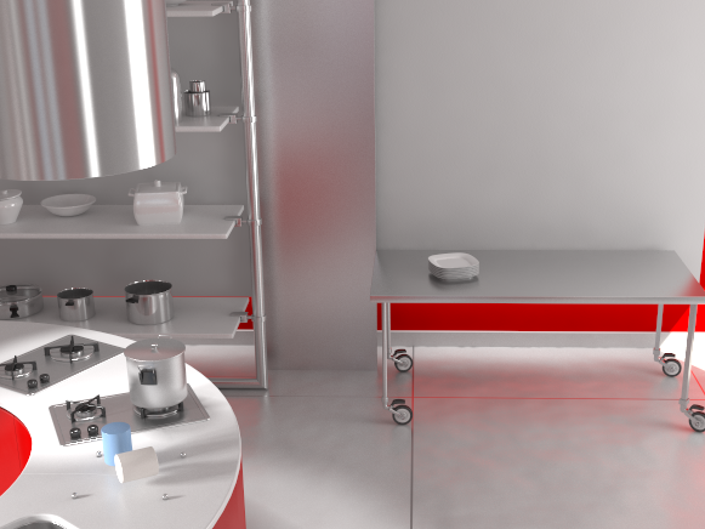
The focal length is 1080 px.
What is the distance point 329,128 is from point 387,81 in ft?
1.21

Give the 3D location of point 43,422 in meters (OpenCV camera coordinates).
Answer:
(-0.96, 0.49, 3.32)

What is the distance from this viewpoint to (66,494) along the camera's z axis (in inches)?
114

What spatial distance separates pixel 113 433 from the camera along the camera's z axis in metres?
2.98

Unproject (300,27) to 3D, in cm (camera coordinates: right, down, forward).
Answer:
(-25, -115, 529)

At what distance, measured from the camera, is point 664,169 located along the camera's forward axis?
5.47 m

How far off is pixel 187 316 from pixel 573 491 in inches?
84.6

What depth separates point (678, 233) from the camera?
219 inches

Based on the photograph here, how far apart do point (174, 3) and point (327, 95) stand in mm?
865

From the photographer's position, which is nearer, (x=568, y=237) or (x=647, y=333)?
(x=568, y=237)

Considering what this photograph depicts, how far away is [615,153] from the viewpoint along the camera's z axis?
5464 millimetres

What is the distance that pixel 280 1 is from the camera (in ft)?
17.3

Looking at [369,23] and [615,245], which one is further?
[615,245]

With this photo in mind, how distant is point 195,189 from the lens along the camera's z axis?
18.5ft

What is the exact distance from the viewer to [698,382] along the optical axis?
18.4 ft

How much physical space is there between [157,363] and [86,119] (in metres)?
0.76

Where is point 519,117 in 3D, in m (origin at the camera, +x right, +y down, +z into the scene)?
(0.84, -0.74, 5.44)

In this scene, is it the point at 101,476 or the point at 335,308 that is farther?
the point at 335,308

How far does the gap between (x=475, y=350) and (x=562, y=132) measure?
1364 mm

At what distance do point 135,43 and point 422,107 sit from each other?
8.45 ft

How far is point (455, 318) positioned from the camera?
6109 mm

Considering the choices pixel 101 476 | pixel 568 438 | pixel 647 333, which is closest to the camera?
pixel 101 476

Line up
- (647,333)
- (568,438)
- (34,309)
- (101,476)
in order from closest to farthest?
(101,476)
(568,438)
(34,309)
(647,333)
